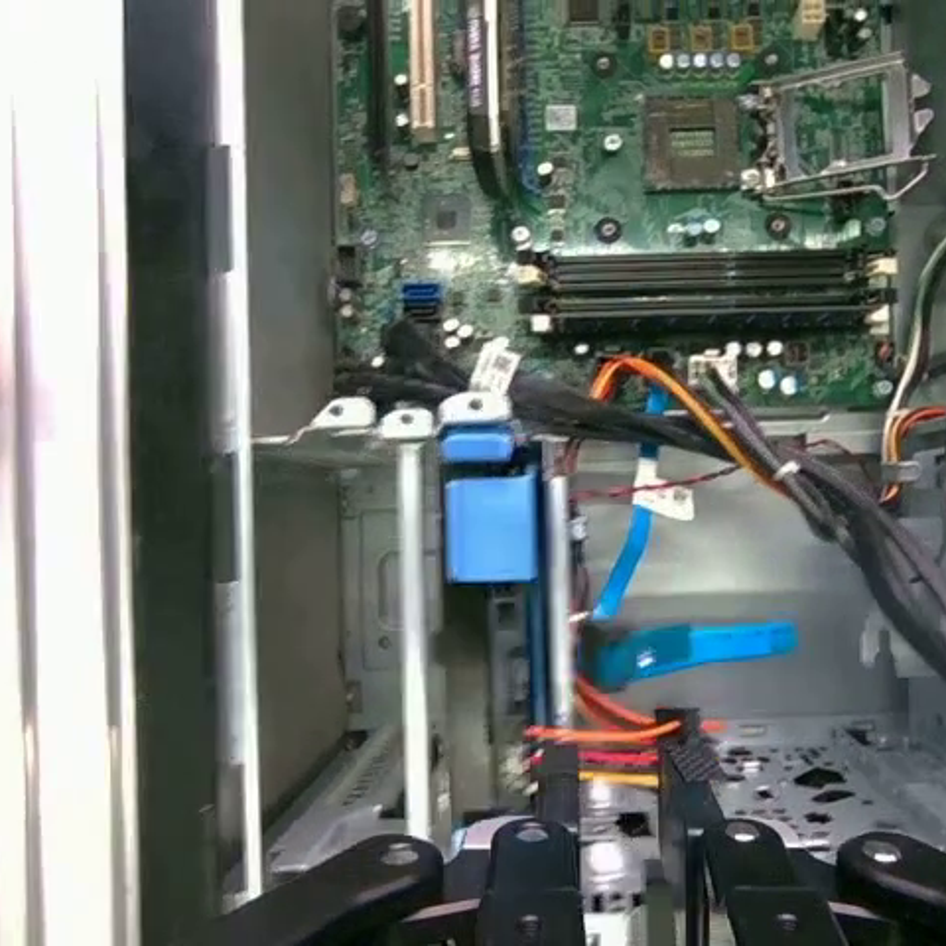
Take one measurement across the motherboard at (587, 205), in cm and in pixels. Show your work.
True size ~ 24.6 cm
Edges: (336, 205), (893, 205)
Size in pixels = 893 - 336 = 557 px
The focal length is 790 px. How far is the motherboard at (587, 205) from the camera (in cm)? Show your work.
Distance from the camera = focal length * true size / size in pixels = 790 * 24.6 / 557 = 34.9 cm
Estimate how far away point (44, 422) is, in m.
0.361
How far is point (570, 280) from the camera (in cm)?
33.1
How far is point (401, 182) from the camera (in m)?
0.343
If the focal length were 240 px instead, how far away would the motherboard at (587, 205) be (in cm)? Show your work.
Distance from the camera = focal length * true size / size in pixels = 240 * 24.6 / 557 = 10.6 cm
